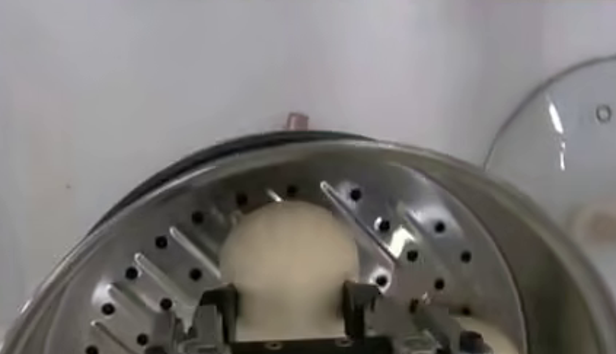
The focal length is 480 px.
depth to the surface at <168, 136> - 15.1 inches
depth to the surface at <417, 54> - 16.8 inches
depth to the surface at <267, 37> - 15.4 inches
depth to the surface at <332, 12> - 15.8 inches
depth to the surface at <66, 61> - 14.0 inches
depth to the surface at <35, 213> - 14.4 inches
